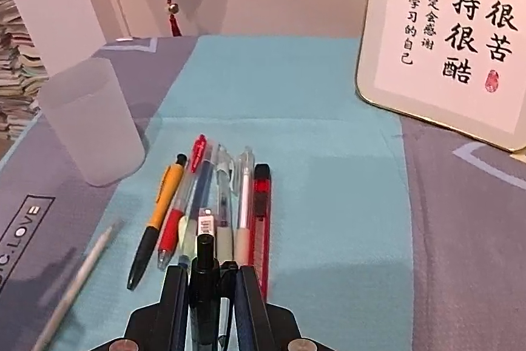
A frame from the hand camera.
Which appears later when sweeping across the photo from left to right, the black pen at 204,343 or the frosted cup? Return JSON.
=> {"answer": "the black pen"}
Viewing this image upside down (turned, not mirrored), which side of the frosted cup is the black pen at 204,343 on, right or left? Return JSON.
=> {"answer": "left"}
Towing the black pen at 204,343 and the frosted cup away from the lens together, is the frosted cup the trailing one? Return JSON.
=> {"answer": "no"}
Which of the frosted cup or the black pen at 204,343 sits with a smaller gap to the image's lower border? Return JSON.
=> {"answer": "the black pen"}
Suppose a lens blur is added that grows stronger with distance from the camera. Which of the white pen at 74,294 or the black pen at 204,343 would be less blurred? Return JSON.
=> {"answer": "the black pen"}
